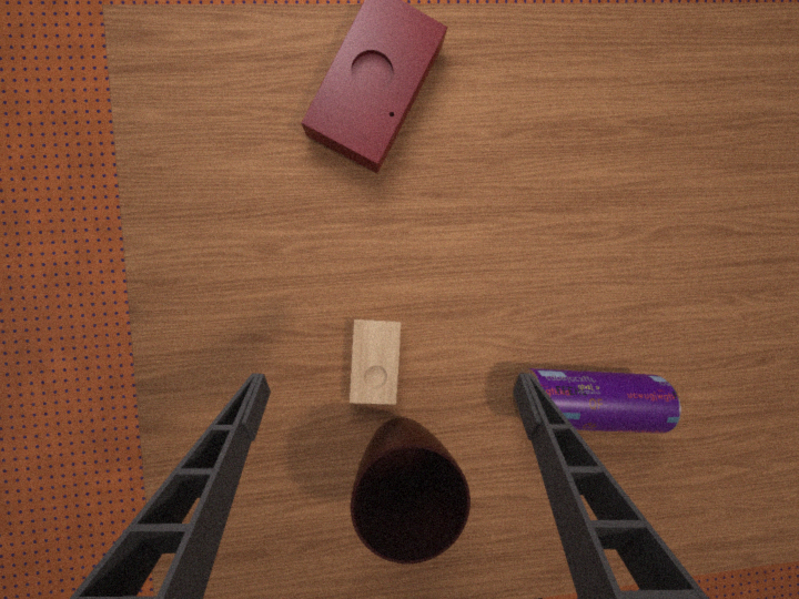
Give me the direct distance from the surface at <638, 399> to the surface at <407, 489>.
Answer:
219 millimeters
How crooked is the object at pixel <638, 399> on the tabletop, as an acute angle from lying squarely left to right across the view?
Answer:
4°
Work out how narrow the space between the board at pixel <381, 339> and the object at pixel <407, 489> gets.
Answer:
14 millimeters
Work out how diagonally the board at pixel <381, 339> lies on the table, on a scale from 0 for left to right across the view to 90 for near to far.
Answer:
87°
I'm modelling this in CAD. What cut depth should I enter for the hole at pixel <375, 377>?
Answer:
4 millimeters
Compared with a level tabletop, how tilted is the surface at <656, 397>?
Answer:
26°
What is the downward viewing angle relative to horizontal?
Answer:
85°
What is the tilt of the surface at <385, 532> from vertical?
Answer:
6°
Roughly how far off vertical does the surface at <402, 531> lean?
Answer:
7°
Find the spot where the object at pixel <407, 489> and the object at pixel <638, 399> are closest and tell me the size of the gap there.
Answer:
76 millimeters
